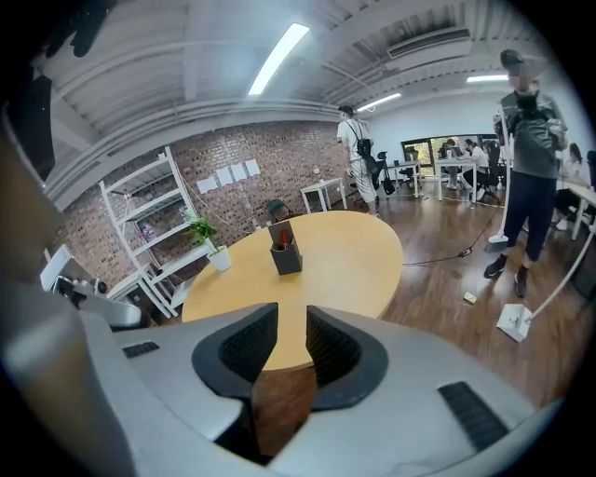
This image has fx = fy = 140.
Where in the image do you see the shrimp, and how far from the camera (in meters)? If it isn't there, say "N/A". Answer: N/A
Give the pixel coordinates of the holder. If it isn't there, say "N/A". Answer: (x=286, y=258)
Are the camera and the surface at (x=180, y=287) more than 3.4 meters apart? Return a boolean. Answer: false
The surface at (x=224, y=284) from the surface at (x=273, y=151), distance? Answer: From the surface at (x=224, y=284) to the surface at (x=273, y=151) it is 2.76 meters.
